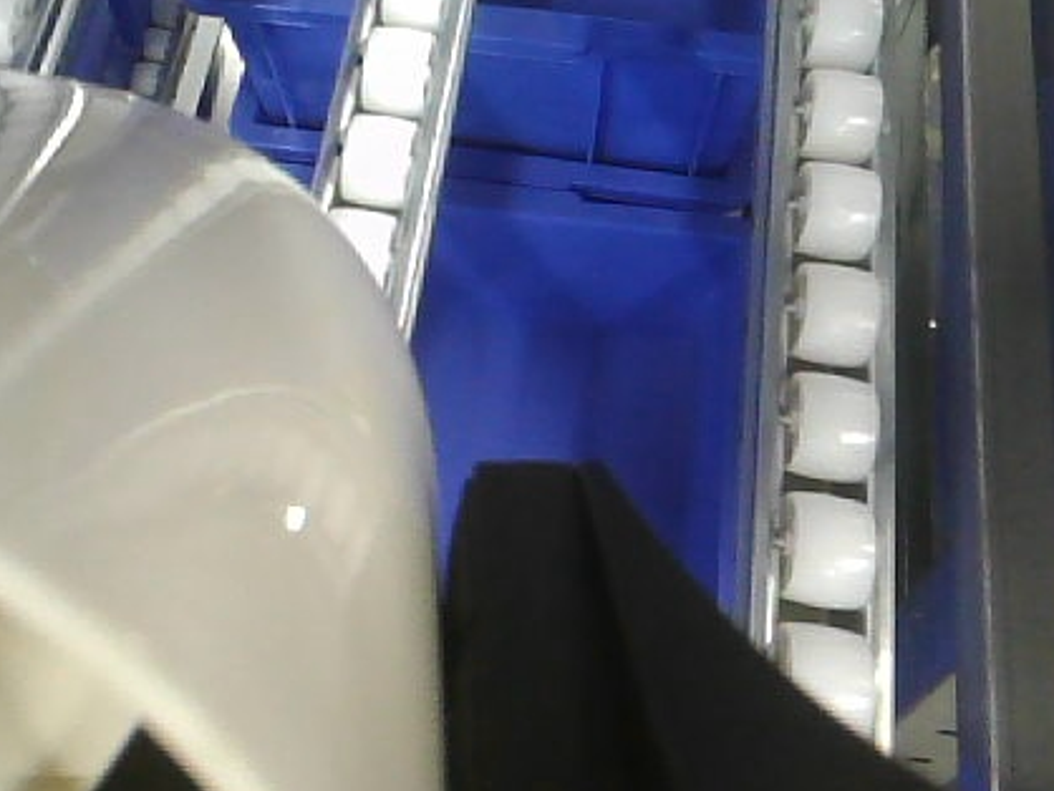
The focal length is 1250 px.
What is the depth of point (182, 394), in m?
0.085
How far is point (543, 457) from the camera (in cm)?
86.1
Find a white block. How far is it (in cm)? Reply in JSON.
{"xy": [838, 306], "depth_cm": 37.4}
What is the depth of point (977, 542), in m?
0.355
